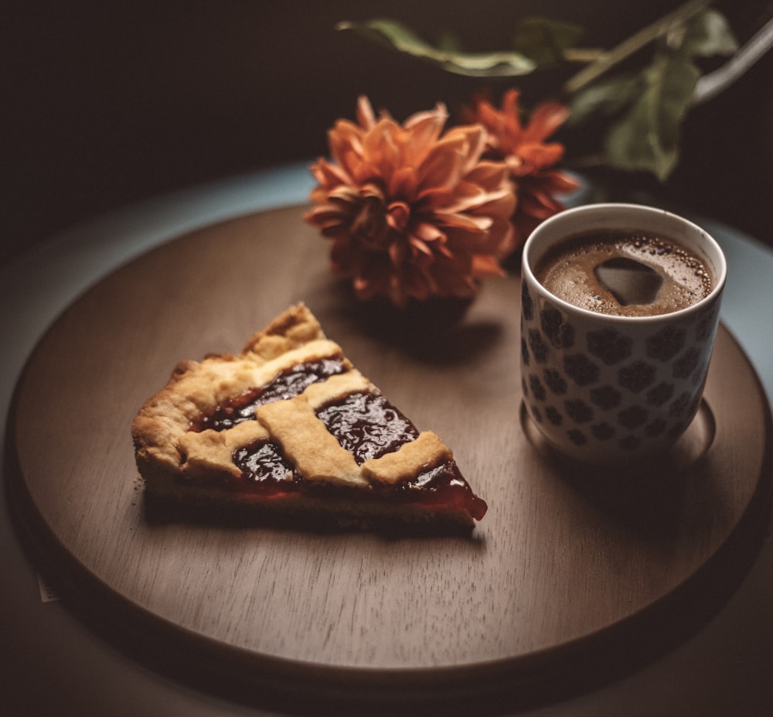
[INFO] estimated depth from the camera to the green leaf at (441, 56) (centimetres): 54.9
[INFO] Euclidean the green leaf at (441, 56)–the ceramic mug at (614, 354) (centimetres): 18.5
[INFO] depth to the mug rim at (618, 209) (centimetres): 46.1
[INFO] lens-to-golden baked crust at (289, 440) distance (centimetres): 45.4
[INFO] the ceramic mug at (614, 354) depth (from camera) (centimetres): 41.9
